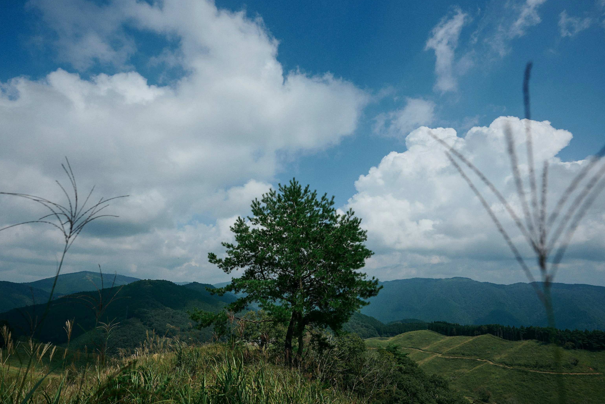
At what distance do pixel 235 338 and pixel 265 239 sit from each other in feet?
38.9

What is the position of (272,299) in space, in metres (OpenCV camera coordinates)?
(-1.73, 5.77, 17.55)

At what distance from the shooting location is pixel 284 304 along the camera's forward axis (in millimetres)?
17133

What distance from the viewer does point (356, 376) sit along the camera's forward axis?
8252 millimetres

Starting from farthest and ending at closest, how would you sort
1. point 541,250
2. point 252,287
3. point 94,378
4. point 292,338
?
point 292,338 > point 252,287 > point 94,378 > point 541,250

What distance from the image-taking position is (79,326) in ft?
13.4

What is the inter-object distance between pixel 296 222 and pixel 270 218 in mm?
2316

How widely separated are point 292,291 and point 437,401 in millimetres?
34706

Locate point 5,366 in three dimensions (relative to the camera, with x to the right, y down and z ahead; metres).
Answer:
(-4.09, 2.30, 4.15)

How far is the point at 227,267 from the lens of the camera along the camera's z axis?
1913 centimetres

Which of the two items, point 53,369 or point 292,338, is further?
point 292,338

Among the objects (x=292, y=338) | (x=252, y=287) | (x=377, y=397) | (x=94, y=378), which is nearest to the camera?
(x=94, y=378)

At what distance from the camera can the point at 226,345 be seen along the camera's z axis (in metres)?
7.09

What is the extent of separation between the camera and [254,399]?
14.3 ft

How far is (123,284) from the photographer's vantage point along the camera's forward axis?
15.4 ft

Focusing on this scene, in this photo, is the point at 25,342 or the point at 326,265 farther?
the point at 326,265

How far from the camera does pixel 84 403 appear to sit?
14.3 feet

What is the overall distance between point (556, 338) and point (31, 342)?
5.20 m

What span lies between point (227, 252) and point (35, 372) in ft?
47.2

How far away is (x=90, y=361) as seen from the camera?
217 inches

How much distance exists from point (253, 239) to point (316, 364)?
430 inches

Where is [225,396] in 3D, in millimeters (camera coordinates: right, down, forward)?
(-1096, 2807, 4321)

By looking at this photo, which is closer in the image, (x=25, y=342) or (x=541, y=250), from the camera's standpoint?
(x=541, y=250)
